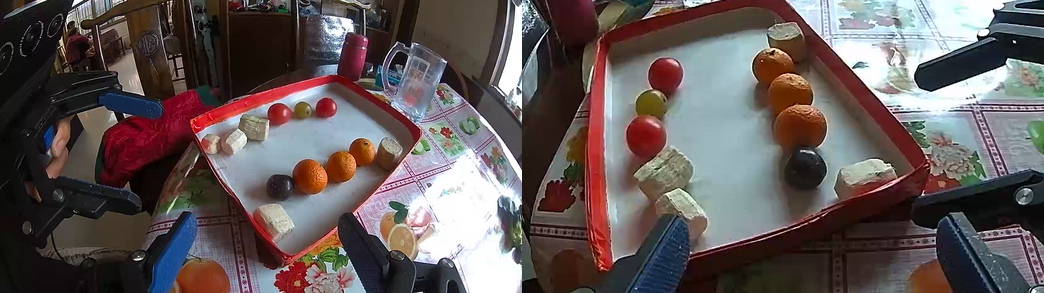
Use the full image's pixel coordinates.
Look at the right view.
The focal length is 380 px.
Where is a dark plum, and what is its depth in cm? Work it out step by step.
Location: (805, 168)
Edge pixels: (783, 169), (827, 169)
Size in the image = 827 - 783 = 44 px
True size ~ 2.8 cm
Depth = focal length * true size / size in the image = 380 * 2.8 / 44 = 24.2 cm
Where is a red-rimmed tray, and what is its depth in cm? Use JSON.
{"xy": [601, 144], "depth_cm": 26.0}
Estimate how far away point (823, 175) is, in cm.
24.2
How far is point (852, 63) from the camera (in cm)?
36.1
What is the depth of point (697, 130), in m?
0.29
